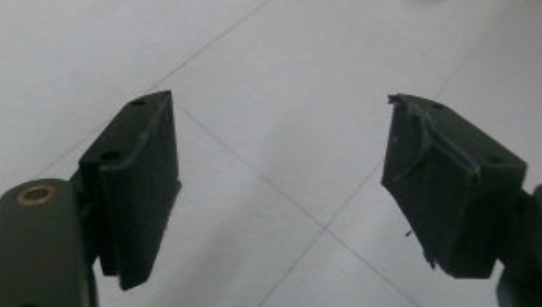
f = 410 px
Input: Looking at this photo, what's the depth of the spot at (x=62, y=86)?
Output: 16.8cm
Input: Looking at this photo, what's the depth of the spot at (x=295, y=101)?
Output: 17.4cm
Input: Looking at this photo, what's the depth of the spot at (x=306, y=71)?
Output: 18.2cm
